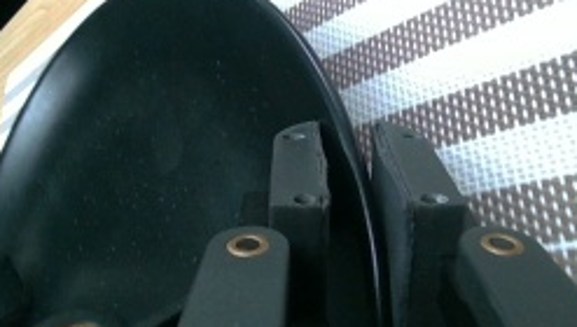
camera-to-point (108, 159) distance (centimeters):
19.3
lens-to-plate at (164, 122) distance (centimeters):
17.3
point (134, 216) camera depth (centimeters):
18.0
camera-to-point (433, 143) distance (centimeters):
11.0
